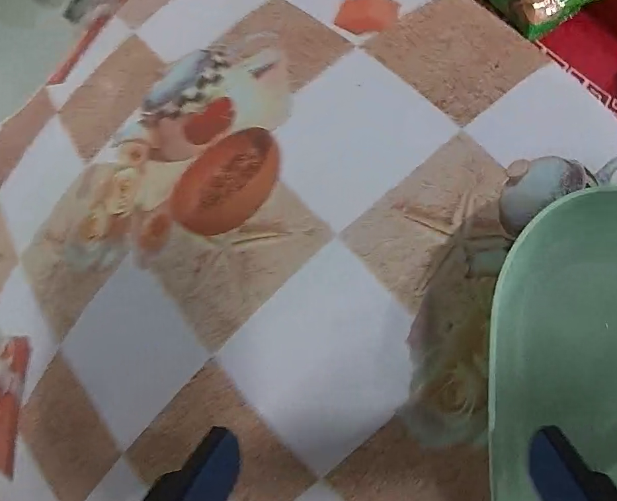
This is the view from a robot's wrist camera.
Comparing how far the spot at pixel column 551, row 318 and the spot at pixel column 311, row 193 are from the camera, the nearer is the spot at pixel column 551, row 318.
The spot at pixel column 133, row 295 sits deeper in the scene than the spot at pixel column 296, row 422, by 3 cm.
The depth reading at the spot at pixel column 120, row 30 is 23 cm.
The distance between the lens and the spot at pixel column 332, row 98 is 17 cm.
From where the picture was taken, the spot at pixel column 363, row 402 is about 14 cm away.
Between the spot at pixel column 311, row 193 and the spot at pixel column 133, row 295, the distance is 10 cm.
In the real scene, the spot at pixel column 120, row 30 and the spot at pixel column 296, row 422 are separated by 27 cm, point to point.
